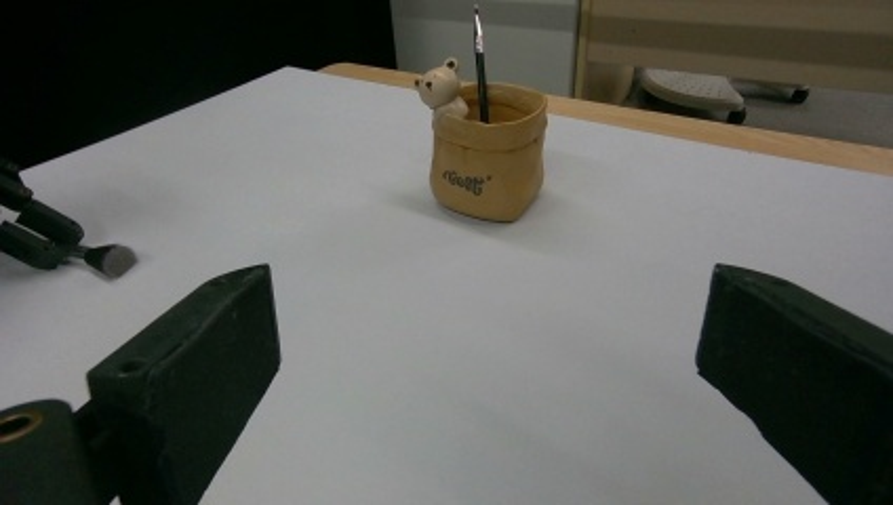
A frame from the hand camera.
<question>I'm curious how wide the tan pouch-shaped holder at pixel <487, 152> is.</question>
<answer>~7.3 cm</answer>
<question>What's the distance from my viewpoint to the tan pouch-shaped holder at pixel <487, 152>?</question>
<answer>~29.4 cm</answer>
